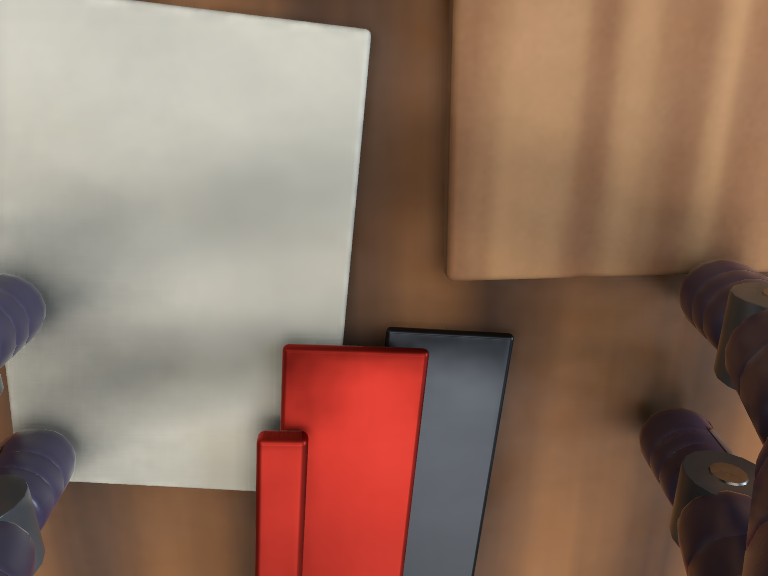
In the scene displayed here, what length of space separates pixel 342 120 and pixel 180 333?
7.0 cm

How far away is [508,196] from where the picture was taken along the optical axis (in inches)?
5.46

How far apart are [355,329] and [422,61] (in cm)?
7.1

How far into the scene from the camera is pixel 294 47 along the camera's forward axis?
0.130 m

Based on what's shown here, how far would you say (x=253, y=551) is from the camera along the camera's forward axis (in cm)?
17.9

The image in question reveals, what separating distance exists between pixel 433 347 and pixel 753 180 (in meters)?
0.091

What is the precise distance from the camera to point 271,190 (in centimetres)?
14.0

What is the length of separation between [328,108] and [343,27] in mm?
18

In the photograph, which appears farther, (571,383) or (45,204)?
(571,383)

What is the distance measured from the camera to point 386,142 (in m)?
0.141

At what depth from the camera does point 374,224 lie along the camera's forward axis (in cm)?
14.7

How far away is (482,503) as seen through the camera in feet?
0.571

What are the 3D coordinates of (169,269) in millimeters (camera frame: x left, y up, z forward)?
(55, 5, 145)

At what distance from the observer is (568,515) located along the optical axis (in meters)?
0.181

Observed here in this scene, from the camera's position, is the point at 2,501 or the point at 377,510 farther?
the point at 377,510

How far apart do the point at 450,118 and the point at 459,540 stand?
0.421 feet

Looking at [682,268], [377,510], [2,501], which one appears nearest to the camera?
[2,501]

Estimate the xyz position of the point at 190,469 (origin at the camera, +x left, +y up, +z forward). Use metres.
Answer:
(0.056, -0.053, 0.165)

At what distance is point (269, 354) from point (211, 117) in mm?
63

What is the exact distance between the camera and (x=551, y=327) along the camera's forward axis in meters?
0.159

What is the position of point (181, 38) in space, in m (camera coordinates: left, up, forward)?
(0.046, 0.057, 0.128)

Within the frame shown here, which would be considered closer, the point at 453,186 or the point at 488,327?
the point at 453,186

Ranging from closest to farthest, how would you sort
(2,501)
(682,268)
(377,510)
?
(2,501) < (682,268) < (377,510)
